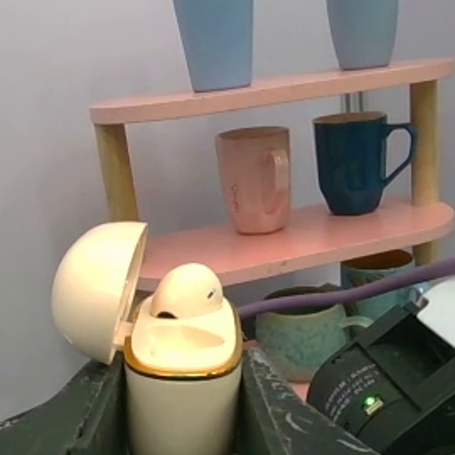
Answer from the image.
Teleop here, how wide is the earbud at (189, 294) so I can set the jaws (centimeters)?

1.4 cm

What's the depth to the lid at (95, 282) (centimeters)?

12.4 cm

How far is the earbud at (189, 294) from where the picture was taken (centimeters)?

12.8 cm

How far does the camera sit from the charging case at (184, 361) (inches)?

4.6 in

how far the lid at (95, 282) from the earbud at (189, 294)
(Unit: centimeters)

1.8 cm

